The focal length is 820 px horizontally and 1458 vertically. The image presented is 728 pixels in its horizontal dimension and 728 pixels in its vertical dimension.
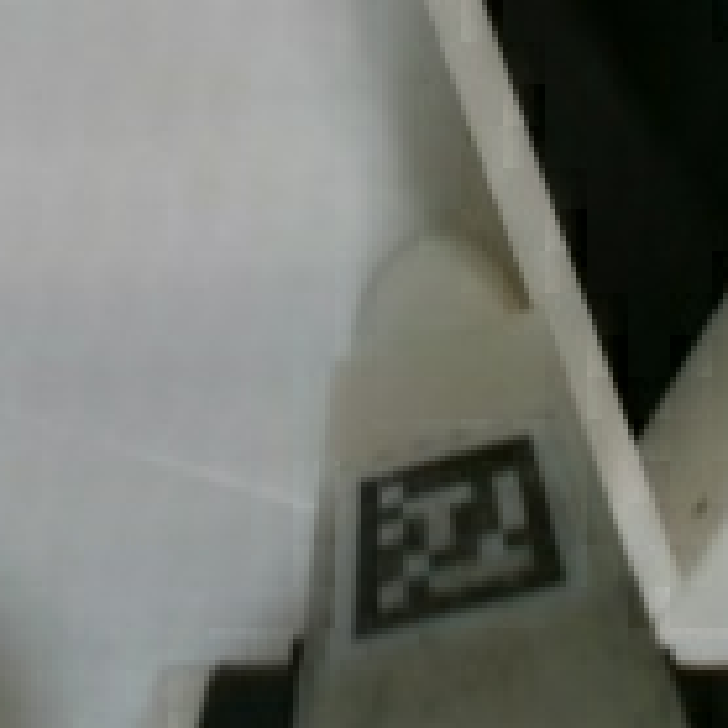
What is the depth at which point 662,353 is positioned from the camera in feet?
0.462

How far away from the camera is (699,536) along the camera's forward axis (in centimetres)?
12.2

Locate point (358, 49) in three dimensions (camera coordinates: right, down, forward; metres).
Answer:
(-0.001, -0.029, 0.135)

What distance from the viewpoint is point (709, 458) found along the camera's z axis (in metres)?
0.127

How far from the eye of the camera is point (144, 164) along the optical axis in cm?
14.3

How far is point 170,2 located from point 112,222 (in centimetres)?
2.4

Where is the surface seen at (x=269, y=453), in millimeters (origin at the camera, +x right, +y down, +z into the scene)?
(-15, 8, 134)

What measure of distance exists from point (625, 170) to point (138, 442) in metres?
0.086

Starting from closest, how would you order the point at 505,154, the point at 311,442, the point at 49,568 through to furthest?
the point at 505,154
the point at 311,442
the point at 49,568

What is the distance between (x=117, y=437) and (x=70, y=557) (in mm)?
17

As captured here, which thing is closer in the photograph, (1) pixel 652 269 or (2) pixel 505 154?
(2) pixel 505 154

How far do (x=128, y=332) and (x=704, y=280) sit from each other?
0.325 ft

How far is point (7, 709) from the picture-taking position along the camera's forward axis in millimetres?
160

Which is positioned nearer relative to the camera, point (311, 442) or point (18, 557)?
point (311, 442)

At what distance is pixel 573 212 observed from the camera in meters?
0.138

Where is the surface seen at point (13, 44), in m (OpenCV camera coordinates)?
(-0.058, -0.030, 0.141)

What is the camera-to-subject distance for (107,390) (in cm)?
14.7

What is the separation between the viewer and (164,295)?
143 mm

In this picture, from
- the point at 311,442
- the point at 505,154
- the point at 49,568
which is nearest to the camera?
the point at 505,154

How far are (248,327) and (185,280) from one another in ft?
0.049

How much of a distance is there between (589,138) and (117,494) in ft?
0.283

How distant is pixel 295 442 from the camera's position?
13.3cm
